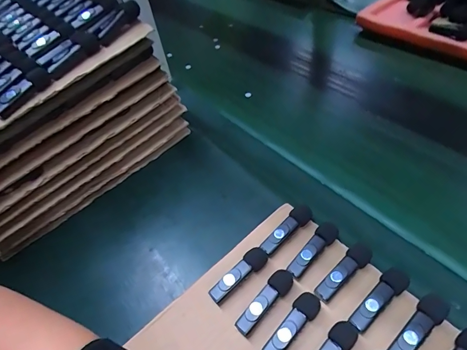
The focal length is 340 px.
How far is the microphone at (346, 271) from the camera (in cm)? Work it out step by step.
Opposite edges: (316, 295), (367, 247)
Physical span parallel to the image plane ≈ 6.3 cm
Span in the image = √((367 - 316)² + (295 - 247)²) = 70 px
Depth = focal length × physical span / span in the image = 340 × 6.3 / 70 = 30.6 cm
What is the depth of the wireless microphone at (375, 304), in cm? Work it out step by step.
Opposite edges: (403, 272), (351, 324)
Physical span parallel to the image plane ≈ 6.1 cm
Span in the image = √((403 - 351)² + (324 - 272)²) = 74 px
Depth = focal length × physical span / span in the image = 340 × 6.1 / 74 = 28.0 cm
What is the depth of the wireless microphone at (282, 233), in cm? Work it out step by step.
Opposite edges: (262, 249), (309, 207)
Physical span parallel to the image plane ≈ 6.3 cm
Span in the image = √((309 - 262)² + (249 - 207)²) = 63 px
Depth = focal length × physical span / span in the image = 340 × 6.3 / 63 = 34.0 cm
